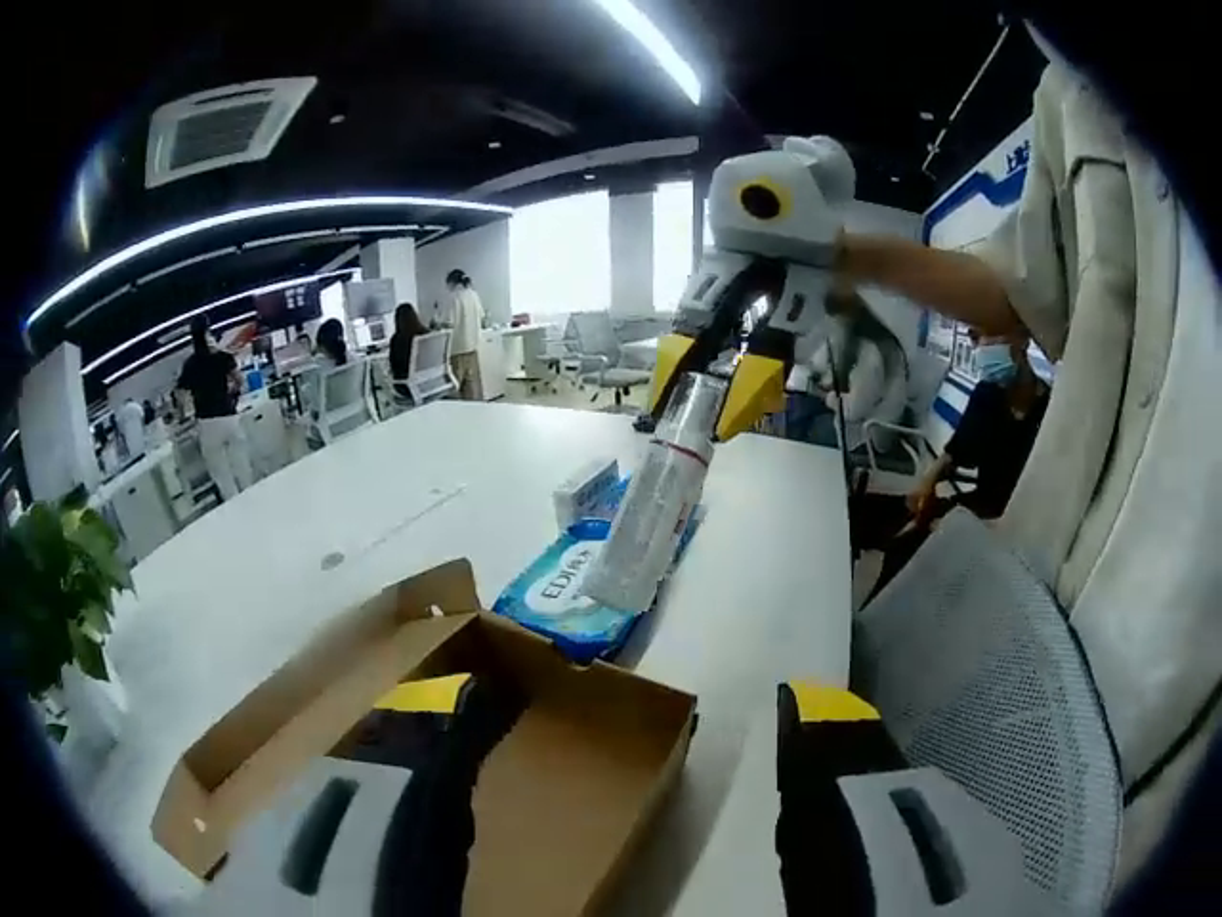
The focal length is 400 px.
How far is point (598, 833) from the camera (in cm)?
18.7
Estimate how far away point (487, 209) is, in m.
3.90
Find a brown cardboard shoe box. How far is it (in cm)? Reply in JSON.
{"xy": [569, 791], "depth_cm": 21.4}
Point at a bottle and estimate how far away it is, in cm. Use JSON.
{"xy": [631, 568], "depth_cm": 18.9}
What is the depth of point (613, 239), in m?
4.01
